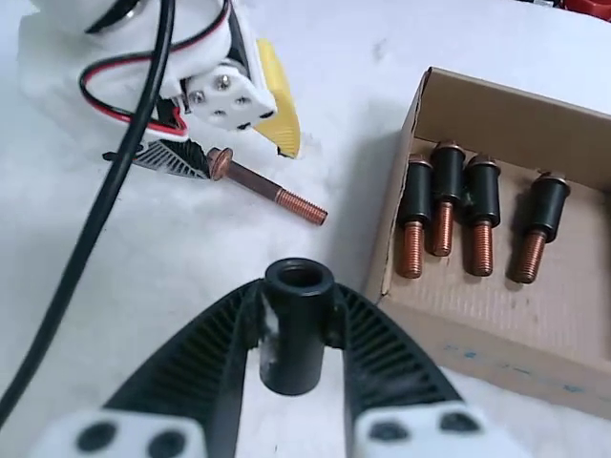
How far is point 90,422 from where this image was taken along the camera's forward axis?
0.246 feet

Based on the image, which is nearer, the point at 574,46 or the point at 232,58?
the point at 232,58

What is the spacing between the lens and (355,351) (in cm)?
10.0

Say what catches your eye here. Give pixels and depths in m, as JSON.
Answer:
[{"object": "black sleeve", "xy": [297, 325], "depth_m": 0.117}]

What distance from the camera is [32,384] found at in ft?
0.600

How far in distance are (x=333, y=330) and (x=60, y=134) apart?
221 mm

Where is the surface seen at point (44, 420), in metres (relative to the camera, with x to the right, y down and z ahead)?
(-0.111, 0.078, 0.176)

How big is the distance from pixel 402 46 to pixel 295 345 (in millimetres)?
285

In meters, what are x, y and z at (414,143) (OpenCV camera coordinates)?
(0.065, -0.055, 0.277)

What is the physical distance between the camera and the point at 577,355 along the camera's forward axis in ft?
0.548

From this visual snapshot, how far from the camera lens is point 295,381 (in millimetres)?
128

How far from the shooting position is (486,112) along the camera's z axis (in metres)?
0.253

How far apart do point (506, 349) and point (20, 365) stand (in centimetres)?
19.3

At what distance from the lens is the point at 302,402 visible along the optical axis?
0.192 metres

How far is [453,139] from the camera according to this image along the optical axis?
0.274 metres

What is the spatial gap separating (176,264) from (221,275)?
2.4cm

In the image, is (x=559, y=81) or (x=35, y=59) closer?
(x=35, y=59)

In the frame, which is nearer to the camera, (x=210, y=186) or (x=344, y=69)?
(x=210, y=186)
